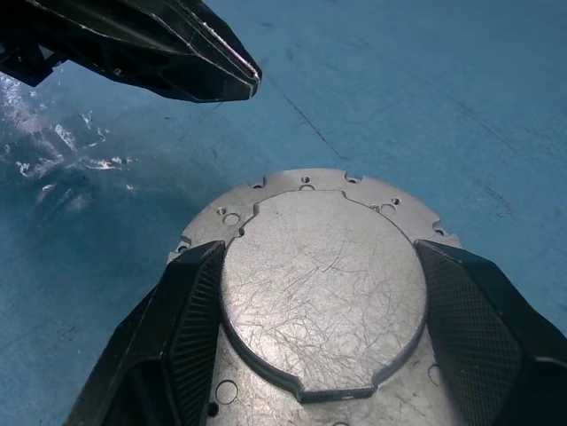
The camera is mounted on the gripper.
The point at (531,120) is further than the point at (151,223) by how much (m)? Leave out the unit.
Answer:
0.040
Would the point at (390,273) be more than 0.2m from the camera in this shot? True or false?
Answer:
false
I'd like the distance from the camera to the point at (403,285). I need it in m. Leave out the unit.
Answer:
0.091
